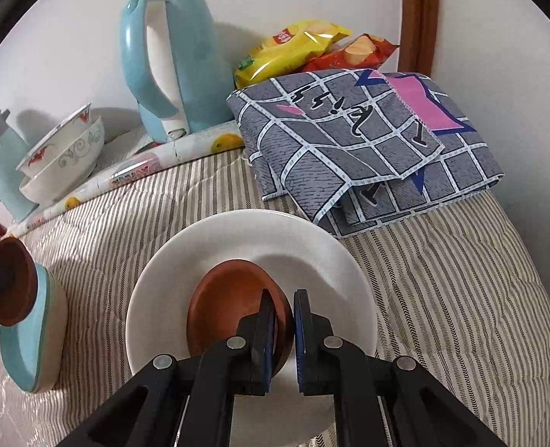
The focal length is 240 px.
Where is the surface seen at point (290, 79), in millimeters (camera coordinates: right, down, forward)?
(15, -151, 216)

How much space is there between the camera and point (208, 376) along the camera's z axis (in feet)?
0.192

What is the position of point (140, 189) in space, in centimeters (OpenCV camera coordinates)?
(-16.3, -4.3, 25.4)

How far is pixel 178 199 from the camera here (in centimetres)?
23.1

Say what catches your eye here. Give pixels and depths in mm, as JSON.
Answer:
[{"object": "white bowl", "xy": [240, 227], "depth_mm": 132}, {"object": "folded grey checked cloth", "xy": [356, 147], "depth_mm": 189}]

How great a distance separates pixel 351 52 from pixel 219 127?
0.603 ft

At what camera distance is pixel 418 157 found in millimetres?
186

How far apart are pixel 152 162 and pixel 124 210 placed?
65 millimetres

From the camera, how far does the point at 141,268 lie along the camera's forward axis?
0.185 metres

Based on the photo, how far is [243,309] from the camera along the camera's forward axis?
0.124 m

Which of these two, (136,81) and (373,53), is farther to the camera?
(373,53)

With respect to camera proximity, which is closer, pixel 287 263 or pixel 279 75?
pixel 287 263

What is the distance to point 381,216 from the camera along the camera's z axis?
0.603 ft

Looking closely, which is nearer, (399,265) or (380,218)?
(399,265)

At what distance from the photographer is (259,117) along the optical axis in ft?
0.611

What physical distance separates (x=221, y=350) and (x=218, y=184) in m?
0.187

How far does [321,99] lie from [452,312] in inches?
8.72

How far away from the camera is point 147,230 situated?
0.695ft
